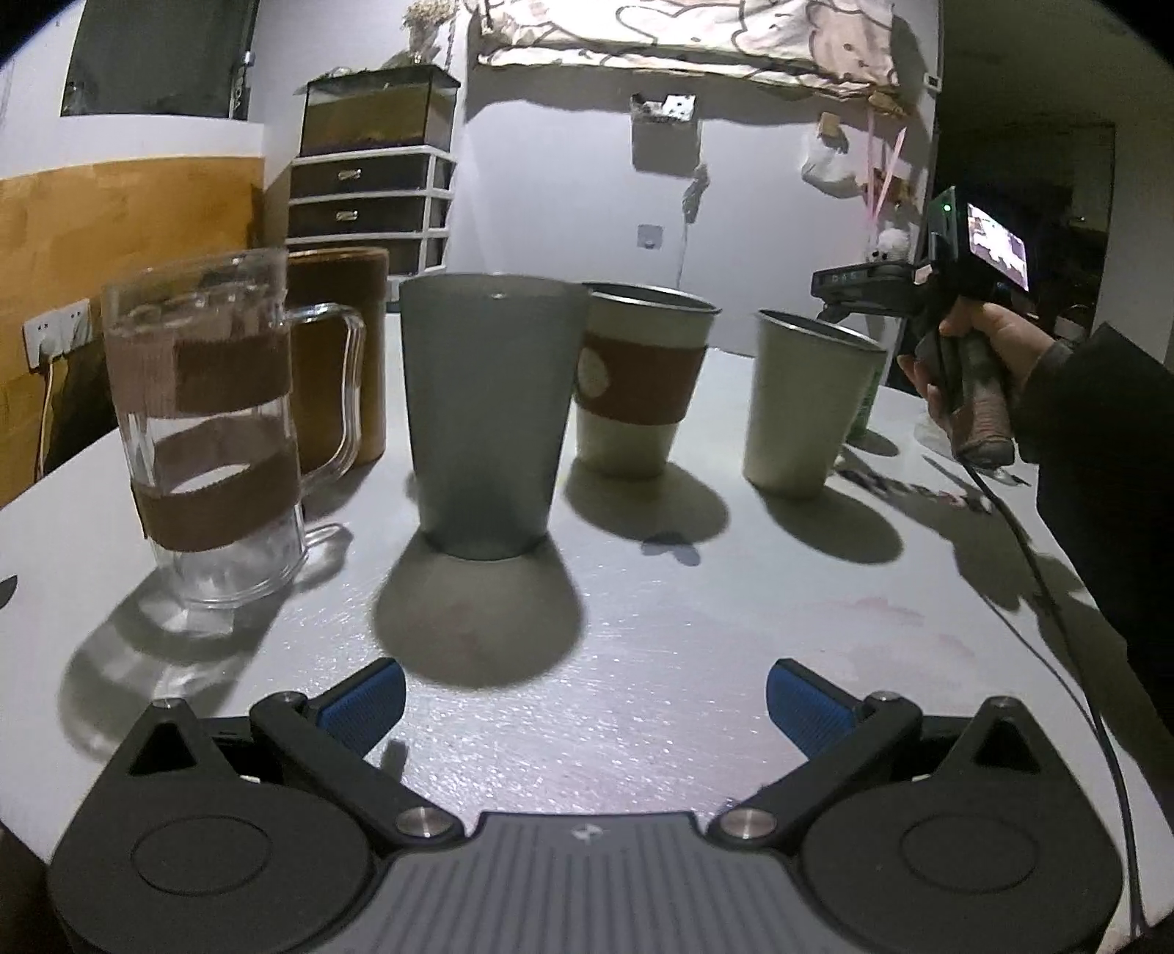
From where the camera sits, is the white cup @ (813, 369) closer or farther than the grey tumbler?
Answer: farther
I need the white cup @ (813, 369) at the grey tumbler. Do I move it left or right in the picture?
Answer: left
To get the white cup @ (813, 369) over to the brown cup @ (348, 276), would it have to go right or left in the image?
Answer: left
